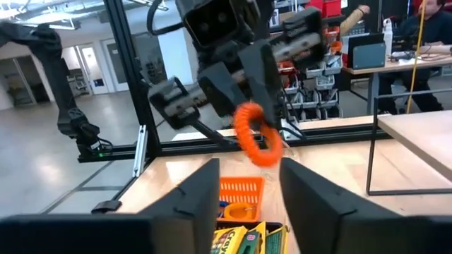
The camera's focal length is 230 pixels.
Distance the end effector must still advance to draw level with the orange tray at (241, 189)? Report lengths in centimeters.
26.4 centimeters.
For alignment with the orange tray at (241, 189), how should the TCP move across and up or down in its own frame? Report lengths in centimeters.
Right by 1.5 centimeters, down by 20.1 centimeters.
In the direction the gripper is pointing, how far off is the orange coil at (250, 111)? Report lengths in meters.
0.066 meters.
